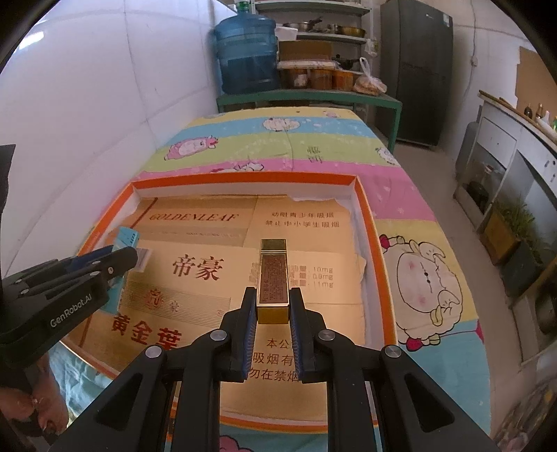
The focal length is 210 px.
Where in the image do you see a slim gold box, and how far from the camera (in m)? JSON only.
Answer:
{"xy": [273, 278], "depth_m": 0.123}

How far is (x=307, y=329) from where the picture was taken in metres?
0.082

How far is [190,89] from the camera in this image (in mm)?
543

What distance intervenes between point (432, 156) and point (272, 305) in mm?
2131

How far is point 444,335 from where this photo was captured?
0.406ft

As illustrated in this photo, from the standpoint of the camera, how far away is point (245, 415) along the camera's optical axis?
0.103m

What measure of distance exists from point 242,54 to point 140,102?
0.597 metres

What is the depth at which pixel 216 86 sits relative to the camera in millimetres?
740

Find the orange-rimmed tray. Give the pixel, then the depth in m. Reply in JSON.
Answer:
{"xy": [369, 223], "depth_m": 0.173}

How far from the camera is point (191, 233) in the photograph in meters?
0.213

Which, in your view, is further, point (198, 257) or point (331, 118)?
point (331, 118)

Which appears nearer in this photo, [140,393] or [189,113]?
[140,393]

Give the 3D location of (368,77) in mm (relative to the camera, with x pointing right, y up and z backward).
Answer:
(410, 702, -677)

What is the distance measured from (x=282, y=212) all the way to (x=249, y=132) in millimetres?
281

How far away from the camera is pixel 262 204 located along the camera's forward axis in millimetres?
238

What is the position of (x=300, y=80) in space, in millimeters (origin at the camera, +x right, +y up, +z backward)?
(111, 686, -746)

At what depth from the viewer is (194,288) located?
168 mm

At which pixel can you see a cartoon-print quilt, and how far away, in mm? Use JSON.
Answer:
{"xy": [418, 278], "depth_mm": 164}

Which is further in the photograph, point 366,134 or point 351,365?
point 366,134

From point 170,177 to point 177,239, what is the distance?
3.69 inches
